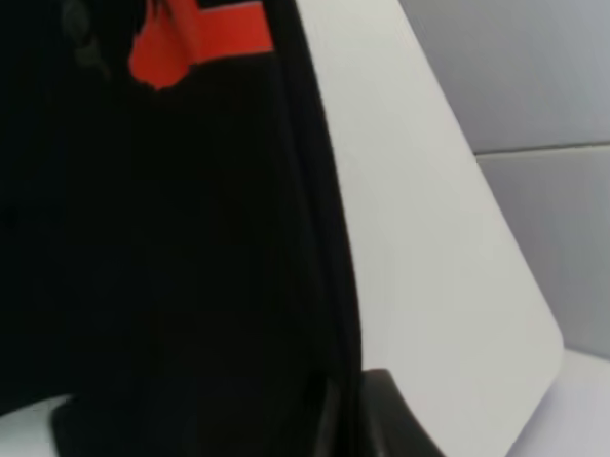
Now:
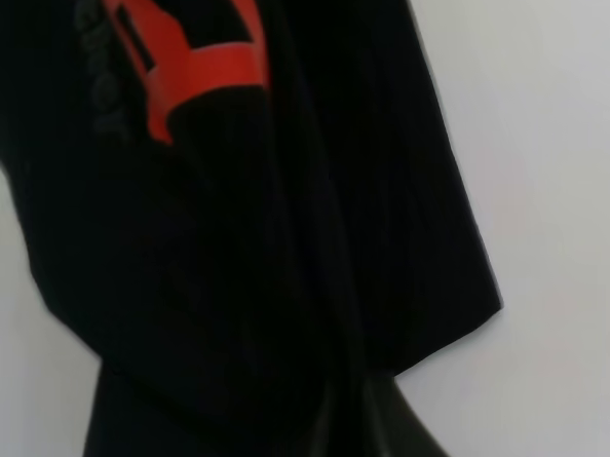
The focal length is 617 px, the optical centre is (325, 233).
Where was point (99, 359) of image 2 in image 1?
out of view
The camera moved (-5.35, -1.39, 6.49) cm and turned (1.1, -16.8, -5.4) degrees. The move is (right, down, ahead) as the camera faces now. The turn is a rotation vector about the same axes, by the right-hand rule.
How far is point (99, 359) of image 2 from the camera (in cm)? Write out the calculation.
Same point in image 1: out of view, so can't triangulate
Depth ≈ 22.4 cm
